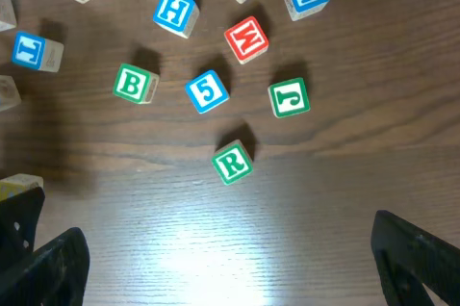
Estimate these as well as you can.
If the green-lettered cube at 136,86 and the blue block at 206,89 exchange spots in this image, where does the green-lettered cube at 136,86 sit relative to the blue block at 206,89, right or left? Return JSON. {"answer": "right"}
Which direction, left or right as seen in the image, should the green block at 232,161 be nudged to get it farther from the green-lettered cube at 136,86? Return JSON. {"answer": "right"}
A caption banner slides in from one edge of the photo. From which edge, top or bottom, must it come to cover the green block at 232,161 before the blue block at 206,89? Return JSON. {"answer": "bottom"}
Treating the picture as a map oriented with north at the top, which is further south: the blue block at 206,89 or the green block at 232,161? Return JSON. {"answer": "the green block"}
